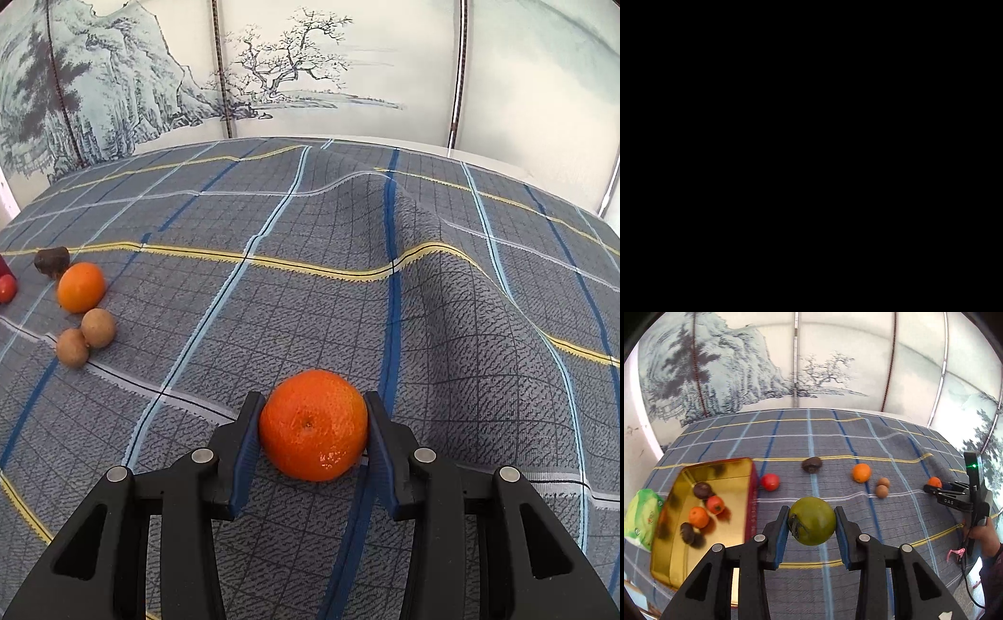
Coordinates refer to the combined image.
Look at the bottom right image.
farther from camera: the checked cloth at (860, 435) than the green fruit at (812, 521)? Yes
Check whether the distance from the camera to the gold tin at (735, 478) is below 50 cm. Yes
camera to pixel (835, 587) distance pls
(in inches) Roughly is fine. Approximately 6 in.
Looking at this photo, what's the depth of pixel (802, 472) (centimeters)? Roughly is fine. 29 cm, roughly.
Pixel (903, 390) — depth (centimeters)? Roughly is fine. Estimated at 63 cm.
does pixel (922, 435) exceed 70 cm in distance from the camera No
